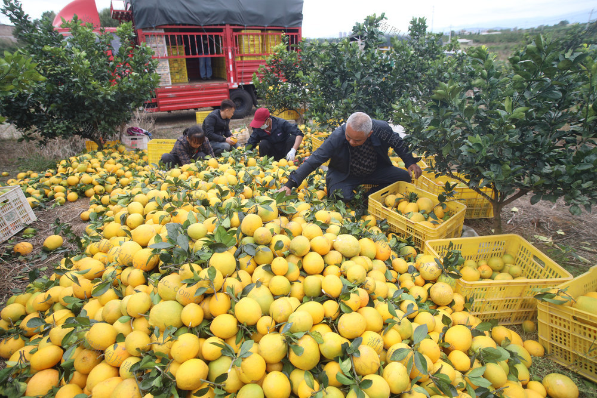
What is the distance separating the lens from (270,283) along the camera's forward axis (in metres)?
2.04

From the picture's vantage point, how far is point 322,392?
156 cm

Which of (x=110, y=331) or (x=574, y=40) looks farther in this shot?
(x=574, y=40)

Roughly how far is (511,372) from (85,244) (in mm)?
3654

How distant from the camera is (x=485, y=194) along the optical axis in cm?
329

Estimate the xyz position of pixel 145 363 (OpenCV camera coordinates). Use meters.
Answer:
(-0.82, 0.88, 1.61)

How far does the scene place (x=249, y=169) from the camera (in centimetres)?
377

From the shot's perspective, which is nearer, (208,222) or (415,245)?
(208,222)

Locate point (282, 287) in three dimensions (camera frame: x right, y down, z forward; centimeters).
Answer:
(-11, 58, 199)

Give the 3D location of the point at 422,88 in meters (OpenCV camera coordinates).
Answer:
(1.99, -1.78, 4.87)

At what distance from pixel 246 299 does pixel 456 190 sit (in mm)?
3137

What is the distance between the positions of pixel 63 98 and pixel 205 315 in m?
6.48

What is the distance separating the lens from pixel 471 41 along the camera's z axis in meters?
34.2

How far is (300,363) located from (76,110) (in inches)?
280

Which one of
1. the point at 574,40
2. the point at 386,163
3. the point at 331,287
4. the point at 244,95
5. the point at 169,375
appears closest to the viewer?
the point at 169,375

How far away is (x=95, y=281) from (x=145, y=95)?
5804mm

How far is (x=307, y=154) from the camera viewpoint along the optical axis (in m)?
6.34

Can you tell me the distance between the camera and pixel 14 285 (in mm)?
2883

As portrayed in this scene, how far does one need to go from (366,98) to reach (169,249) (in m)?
4.61

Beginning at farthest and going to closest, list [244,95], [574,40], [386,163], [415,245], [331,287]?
[244,95], [574,40], [386,163], [415,245], [331,287]

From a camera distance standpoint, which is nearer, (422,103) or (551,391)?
(551,391)

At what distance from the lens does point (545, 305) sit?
7.76ft

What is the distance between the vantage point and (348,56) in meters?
5.61
